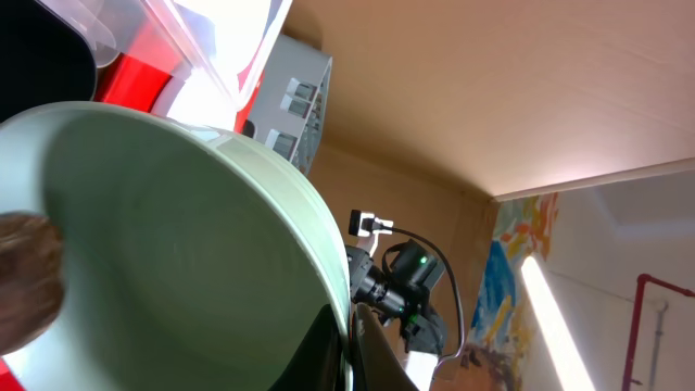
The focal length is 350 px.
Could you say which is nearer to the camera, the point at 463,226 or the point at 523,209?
the point at 463,226

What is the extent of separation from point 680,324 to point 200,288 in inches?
116.51

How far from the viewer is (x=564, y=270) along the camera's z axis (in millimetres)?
2599

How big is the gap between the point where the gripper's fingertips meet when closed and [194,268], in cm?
8.2

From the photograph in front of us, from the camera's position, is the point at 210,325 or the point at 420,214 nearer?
the point at 210,325

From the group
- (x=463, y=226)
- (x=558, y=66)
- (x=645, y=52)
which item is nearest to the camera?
(x=645, y=52)

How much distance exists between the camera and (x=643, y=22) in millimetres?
394

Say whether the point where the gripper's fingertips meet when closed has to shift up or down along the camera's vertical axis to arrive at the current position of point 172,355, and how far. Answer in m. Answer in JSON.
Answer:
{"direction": "down", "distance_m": 0.032}

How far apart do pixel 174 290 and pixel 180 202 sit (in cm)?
4.0

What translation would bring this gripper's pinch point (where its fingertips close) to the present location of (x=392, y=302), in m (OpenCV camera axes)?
(0.070, 0.129, 0.449)

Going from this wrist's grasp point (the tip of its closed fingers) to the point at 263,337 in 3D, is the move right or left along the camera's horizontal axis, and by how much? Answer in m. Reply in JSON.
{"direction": "left", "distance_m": 0.034}

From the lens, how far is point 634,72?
47.0 cm

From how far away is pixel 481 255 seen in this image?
1182mm

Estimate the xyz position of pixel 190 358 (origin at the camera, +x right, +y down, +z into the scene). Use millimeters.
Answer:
(-66, 68, 147)

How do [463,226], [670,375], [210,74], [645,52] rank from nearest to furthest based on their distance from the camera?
[210,74]
[645,52]
[463,226]
[670,375]

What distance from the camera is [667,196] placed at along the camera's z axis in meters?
2.361

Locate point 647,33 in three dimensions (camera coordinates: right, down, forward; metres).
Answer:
(0.351, -0.191, 0.408)

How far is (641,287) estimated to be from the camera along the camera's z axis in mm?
2111

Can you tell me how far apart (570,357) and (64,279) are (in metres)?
2.701

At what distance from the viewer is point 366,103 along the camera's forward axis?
2.722ft

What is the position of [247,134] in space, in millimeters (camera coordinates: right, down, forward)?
(-159, -99, 556)

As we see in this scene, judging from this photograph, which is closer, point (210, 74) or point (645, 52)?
point (210, 74)

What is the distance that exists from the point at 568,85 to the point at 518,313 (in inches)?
96.10

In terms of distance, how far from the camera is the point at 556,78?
0.533 m

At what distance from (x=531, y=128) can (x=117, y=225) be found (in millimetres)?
731

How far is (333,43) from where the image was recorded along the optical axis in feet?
2.115

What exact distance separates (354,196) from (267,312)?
1.054 meters
